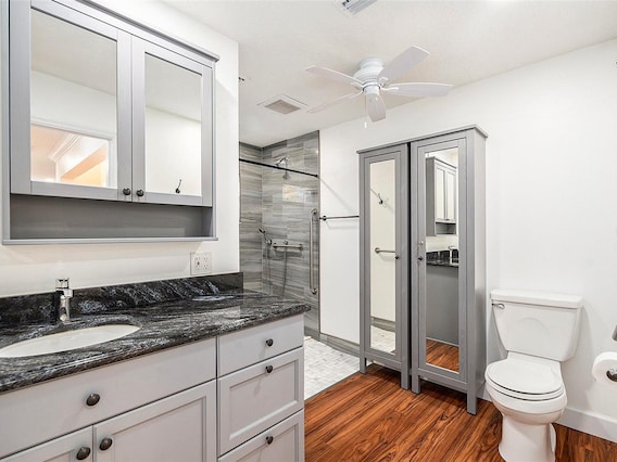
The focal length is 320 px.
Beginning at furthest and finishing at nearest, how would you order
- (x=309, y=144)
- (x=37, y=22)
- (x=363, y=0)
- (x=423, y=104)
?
(x=309, y=144) → (x=423, y=104) → (x=363, y=0) → (x=37, y=22)

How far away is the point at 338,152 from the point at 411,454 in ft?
9.02

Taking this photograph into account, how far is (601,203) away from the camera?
2020 millimetres

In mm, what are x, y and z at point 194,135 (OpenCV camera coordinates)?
(-615, -521, 1733)

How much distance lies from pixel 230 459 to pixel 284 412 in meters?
0.30

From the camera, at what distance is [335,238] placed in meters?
3.54

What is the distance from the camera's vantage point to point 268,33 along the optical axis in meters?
1.92

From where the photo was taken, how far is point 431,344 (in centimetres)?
251

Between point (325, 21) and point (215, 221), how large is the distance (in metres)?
1.30

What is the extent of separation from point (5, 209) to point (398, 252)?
7.84ft

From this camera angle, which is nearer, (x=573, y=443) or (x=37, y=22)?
(x=37, y=22)

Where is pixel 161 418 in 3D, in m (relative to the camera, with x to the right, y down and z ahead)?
(-0.51, 0.65, 1.11)

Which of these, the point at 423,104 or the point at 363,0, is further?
the point at 423,104

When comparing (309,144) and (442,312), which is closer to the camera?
(442,312)

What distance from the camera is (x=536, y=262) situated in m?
2.26

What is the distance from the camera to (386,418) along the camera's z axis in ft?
7.36

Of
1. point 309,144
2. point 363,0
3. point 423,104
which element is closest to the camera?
point 363,0

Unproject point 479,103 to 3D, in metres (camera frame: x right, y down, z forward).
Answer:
(1.35, -1.00, 2.52)

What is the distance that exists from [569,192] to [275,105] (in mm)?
2385

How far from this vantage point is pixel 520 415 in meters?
1.71

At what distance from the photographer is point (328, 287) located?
362 centimetres

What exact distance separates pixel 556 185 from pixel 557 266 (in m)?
0.55

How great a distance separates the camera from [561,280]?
2.16m
